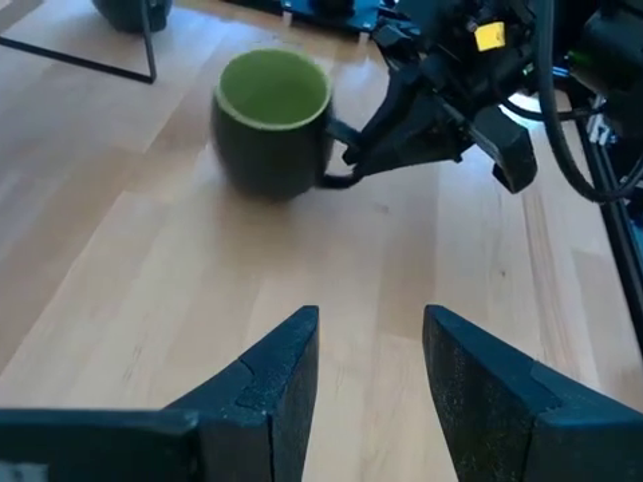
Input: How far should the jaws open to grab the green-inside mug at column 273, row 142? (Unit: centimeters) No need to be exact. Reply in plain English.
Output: To grasp the green-inside mug at column 273, row 142, the gripper must open about 9 centimeters.
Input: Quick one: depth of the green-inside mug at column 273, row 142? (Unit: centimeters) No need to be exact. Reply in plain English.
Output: The green-inside mug at column 273, row 142 appears at a camera distance of 31 centimeters.
